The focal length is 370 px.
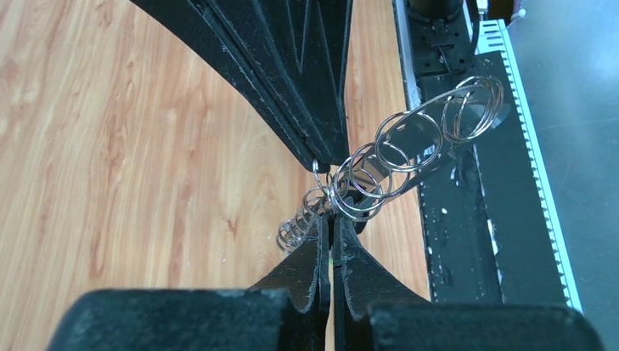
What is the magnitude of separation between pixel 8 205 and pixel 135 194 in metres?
0.17

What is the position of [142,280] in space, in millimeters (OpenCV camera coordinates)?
(-180, 114, 406)

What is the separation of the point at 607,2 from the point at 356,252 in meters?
0.53

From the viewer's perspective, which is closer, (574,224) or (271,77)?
(271,77)

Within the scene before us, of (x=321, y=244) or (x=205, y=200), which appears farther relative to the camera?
(x=205, y=200)

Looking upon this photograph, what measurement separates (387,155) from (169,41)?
0.50 metres

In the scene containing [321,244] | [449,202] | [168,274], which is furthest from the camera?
[168,274]

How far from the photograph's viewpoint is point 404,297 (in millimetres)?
72

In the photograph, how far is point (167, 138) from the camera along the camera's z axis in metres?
0.47

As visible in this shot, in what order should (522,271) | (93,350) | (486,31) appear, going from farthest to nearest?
(486,31) > (522,271) > (93,350)

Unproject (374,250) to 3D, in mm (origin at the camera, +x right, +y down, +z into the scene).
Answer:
(66, 76, 370)

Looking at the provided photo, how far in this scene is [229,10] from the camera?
0.381 ft

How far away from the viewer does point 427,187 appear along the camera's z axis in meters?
0.38

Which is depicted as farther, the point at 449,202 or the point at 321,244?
the point at 449,202

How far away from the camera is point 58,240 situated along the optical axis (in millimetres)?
444

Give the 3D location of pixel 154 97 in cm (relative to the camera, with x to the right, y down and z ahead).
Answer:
(-20.3, -10.3, 49.9)

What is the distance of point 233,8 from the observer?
115 mm

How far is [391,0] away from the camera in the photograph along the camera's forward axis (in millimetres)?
490

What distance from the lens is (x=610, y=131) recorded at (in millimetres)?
364

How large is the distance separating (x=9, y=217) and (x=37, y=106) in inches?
6.30

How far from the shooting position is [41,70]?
1.827 ft

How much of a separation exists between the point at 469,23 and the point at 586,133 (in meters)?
0.19

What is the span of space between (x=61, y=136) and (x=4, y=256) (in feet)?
0.52
